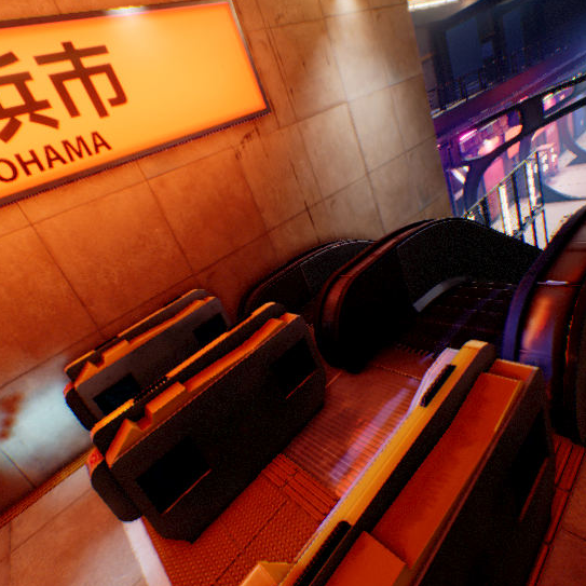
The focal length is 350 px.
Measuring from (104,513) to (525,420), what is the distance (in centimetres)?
381

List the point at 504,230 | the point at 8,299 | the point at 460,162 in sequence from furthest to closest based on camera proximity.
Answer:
the point at 460,162 → the point at 504,230 → the point at 8,299

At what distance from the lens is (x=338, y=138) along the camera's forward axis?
6.85 m

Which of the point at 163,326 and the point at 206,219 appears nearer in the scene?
the point at 163,326

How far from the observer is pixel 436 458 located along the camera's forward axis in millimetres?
1598

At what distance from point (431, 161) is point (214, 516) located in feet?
29.8

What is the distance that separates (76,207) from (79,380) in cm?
208

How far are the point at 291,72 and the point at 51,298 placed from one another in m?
5.29

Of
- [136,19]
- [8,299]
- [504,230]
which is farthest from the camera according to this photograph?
[504,230]

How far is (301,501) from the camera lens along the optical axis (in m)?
2.84

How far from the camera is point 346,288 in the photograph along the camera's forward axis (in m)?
3.77

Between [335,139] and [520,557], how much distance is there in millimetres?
6603

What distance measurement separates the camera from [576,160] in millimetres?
24622

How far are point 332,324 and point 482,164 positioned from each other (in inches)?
610

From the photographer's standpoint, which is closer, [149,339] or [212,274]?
[149,339]

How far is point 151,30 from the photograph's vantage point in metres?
4.30

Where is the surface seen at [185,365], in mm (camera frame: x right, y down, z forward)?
(-918, 605, 2901)

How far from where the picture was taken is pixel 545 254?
2.80m

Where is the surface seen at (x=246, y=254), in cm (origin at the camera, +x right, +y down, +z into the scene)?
(-79, -66, 575)

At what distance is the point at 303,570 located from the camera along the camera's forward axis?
1216mm

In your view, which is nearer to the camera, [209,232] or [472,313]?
[472,313]

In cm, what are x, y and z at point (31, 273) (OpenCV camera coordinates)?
(-308, -23, 392)

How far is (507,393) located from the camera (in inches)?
68.8
